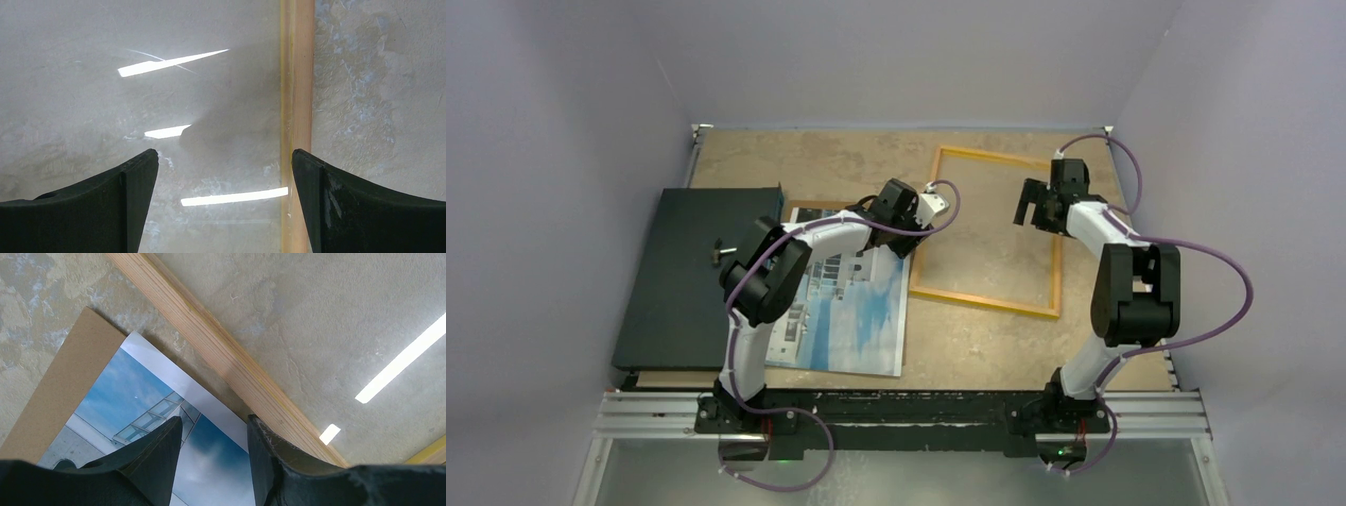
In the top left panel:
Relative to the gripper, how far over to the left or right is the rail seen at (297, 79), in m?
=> Close to 0.057 m right.
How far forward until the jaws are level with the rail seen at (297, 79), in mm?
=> That'd be 63 mm.
